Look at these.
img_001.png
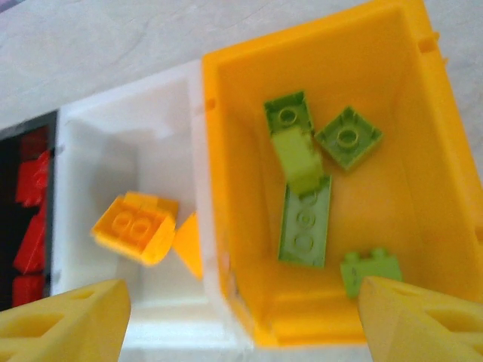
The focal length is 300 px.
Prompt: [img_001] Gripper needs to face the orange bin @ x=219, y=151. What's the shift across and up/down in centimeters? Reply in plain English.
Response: 1.2 cm to the left and 1.5 cm up, then it's aligned.

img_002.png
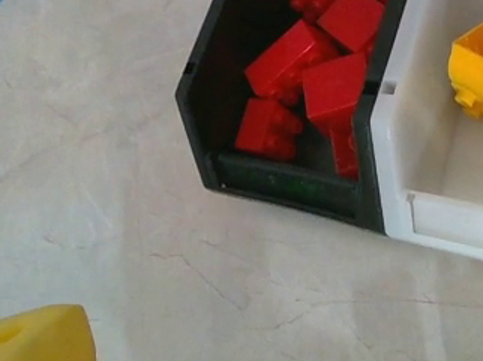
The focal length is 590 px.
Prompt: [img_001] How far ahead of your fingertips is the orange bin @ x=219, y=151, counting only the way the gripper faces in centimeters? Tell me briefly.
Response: The orange bin @ x=219, y=151: 8.8 cm.

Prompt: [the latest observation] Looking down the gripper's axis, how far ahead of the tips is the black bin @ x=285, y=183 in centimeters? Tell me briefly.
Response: Around 19.7 cm forward.

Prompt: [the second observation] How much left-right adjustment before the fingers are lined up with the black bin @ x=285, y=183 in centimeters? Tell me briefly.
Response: 2.1 cm to the left, approximately.

